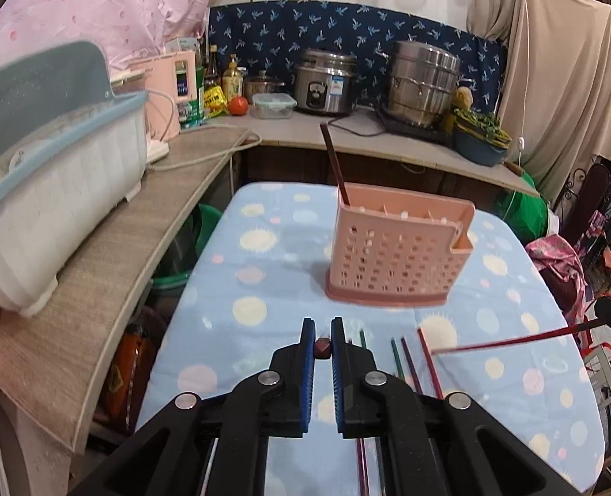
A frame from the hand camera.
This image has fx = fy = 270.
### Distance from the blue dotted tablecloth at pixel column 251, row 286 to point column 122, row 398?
31.3 cm

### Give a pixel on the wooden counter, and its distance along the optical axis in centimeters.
column 115, row 250, 31.7 cm

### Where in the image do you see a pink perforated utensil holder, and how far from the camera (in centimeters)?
column 394, row 255, 31.2 cm

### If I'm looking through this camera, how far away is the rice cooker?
85.7 cm

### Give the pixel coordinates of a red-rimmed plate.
I don't see any red-rimmed plate in this image.

